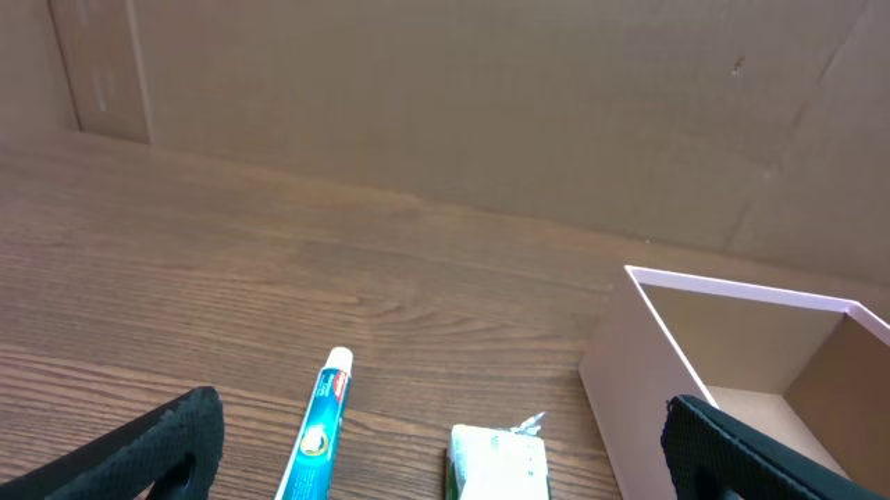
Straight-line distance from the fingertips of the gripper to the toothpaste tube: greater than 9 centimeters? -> Yep.
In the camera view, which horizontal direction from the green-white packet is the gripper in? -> Left.
